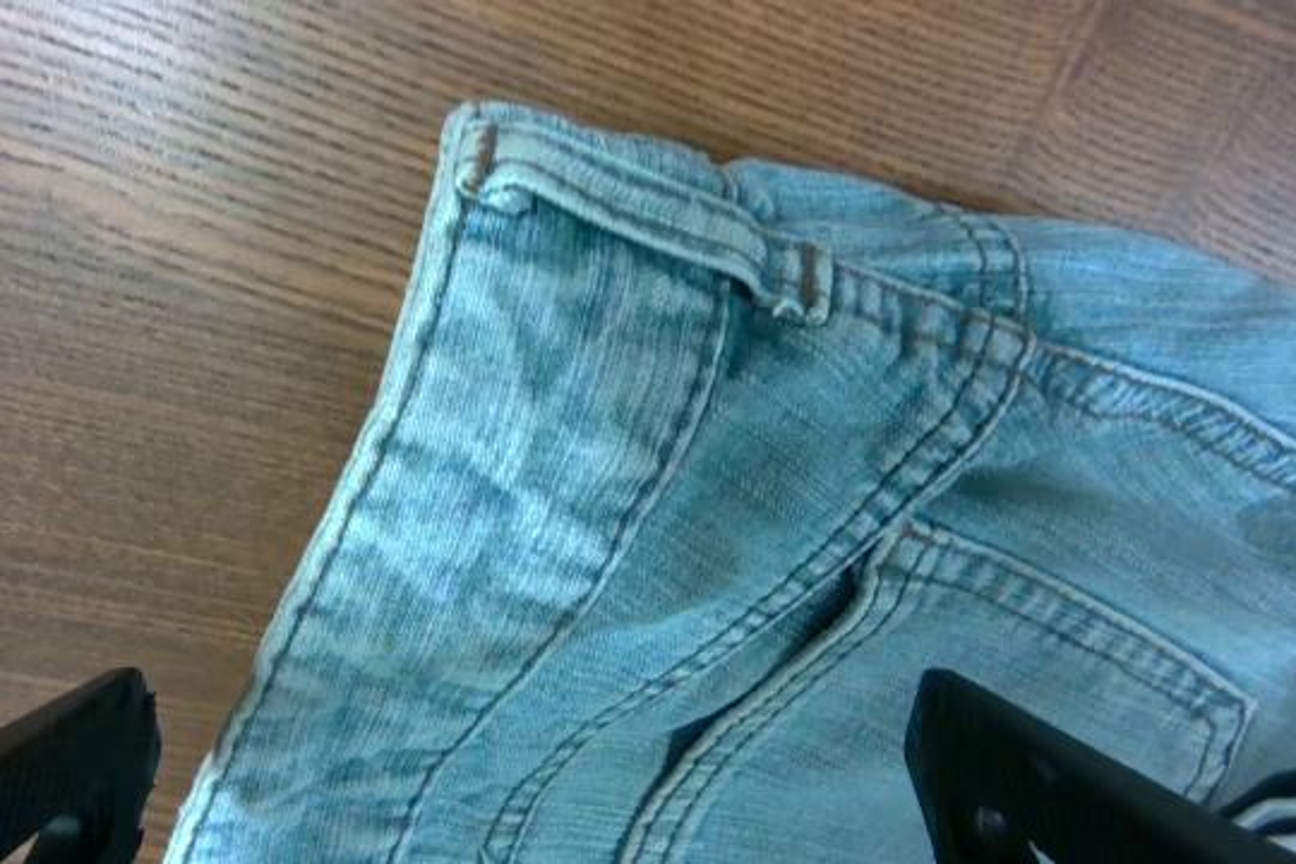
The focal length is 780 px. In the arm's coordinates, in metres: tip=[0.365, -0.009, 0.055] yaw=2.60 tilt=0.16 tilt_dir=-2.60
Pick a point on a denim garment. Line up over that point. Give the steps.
Denim garment: pixel (817, 435)
Going straight down, the gripper lands at: (518, 556)
Error right in the picture ~ 0.054 m
Error up in the picture ~ 0.019 m
Picture right, in the arm's axes = (cos(yaw), sin(yaw)) = (cos(2.60), sin(2.60)) = (-0.857, 0.516)
Picture up, in the arm's axes = (-sin(yaw), cos(yaw)) = (-0.516, -0.857)
Move = error right * picture right + error up * picture up = 0.054 * (-0.857, 0.516) + 0.019 * (-0.516, -0.857) = (-0.056, 0.012) m
Goal = tip + move = (0.365, -0.009) + (-0.056, 0.012) = (0.309, 0.003) m
Length of the move = sqrt((-0.056)**2 + 0.012**2) = 0.057 m
Lined up already (within 0.02 m)? 0.057 >= 0.02, so no
